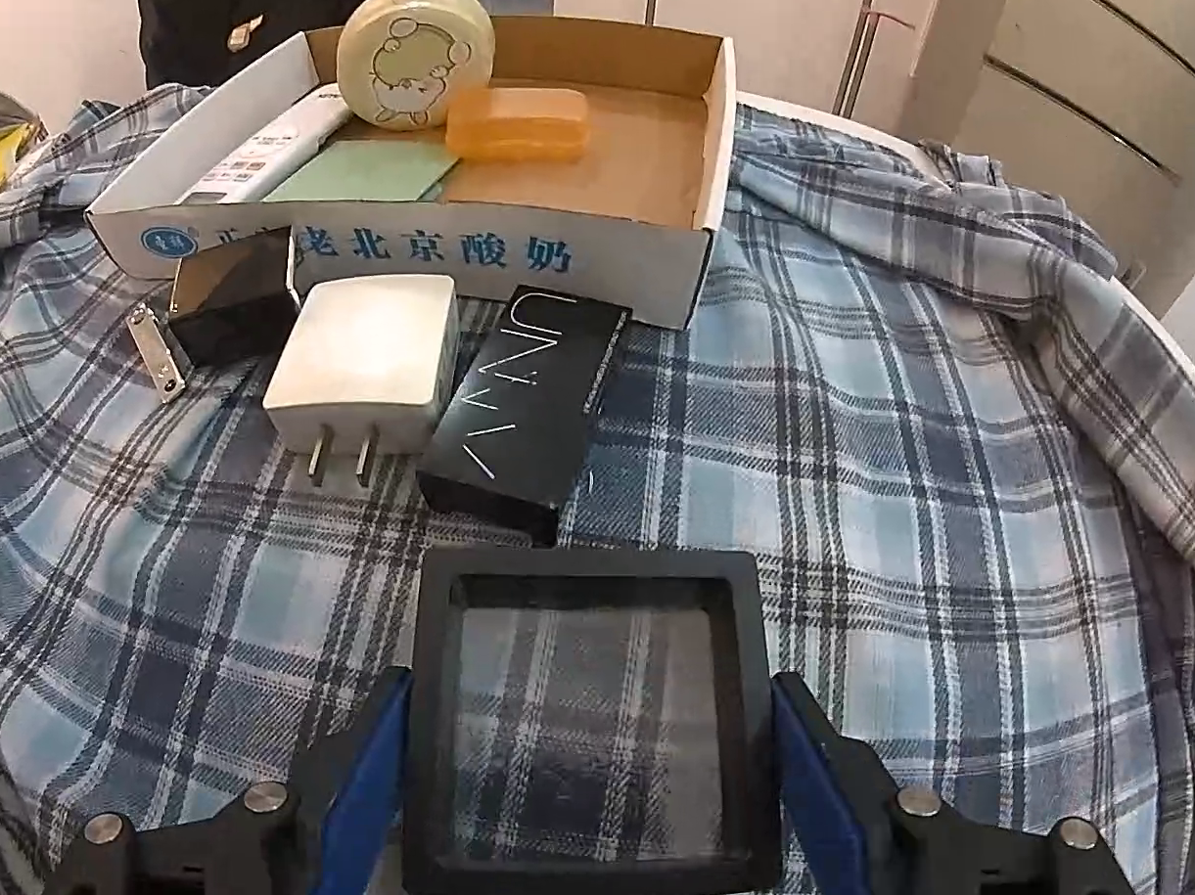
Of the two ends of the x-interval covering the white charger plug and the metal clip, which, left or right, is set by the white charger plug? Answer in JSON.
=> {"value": "right"}
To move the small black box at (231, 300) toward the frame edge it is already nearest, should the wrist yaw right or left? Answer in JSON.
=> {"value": "right"}
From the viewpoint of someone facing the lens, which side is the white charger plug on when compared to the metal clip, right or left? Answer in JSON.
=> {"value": "left"}
